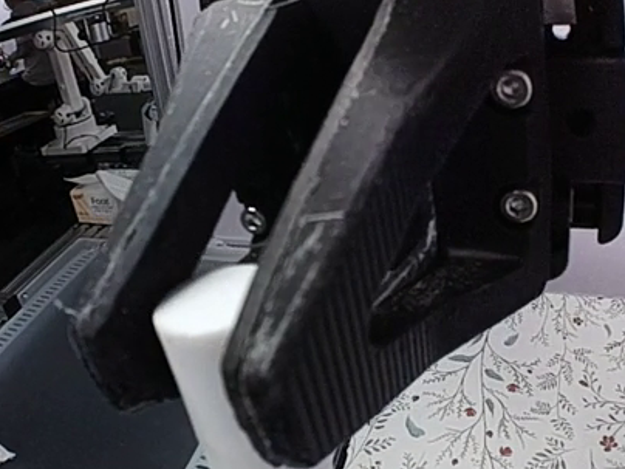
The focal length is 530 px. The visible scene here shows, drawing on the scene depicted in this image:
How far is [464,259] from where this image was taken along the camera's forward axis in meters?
0.092

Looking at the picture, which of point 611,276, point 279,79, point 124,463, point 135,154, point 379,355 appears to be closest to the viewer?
point 379,355

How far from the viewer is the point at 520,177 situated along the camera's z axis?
3.41 inches

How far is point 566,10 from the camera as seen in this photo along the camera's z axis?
9.0cm

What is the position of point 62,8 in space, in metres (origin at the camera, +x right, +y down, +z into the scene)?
(-0.416, -0.391, 0.771)

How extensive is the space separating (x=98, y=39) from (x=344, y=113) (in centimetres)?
90.2

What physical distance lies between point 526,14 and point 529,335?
21.50 inches

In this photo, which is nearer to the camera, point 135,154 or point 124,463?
point 124,463

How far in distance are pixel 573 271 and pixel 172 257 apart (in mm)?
707

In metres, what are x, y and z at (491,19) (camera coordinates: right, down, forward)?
(0.027, -0.032, 0.072)

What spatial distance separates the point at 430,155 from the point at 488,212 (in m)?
0.031

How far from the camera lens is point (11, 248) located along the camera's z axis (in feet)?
7.783

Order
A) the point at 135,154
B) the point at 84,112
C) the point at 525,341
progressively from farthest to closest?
1. the point at 84,112
2. the point at 135,154
3. the point at 525,341

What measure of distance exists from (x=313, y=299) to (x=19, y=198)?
11.119 feet

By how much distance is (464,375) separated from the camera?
51.8 cm

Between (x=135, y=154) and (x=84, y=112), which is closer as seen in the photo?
(x=135, y=154)

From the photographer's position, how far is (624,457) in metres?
0.399

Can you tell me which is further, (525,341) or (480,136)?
(525,341)

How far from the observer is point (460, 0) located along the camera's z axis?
2.80 inches

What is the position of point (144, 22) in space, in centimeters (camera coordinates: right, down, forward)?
(-21.3, -27.7, 62.3)

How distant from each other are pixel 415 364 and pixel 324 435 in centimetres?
2.1

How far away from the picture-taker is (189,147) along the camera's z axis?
6.6 cm

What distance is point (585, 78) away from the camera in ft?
0.301
